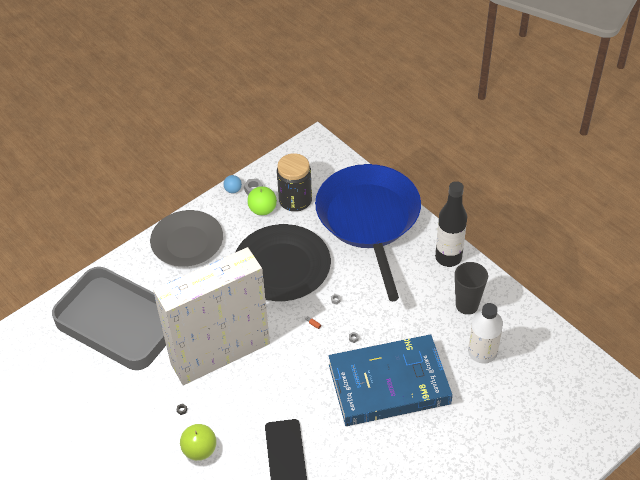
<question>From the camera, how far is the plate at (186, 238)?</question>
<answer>2.46 m.</answer>
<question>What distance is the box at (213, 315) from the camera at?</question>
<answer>2.11 m.</answer>
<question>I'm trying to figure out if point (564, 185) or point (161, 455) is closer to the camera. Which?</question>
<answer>Point (161, 455).</answer>
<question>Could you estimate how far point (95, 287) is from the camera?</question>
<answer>2.38 m.</answer>
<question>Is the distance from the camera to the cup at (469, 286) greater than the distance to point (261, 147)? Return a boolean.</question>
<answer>False</answer>
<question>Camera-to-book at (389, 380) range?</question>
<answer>2.18 m.</answer>
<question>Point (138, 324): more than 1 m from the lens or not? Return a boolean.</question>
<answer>True</answer>
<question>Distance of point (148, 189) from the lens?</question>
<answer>3.62 m.</answer>
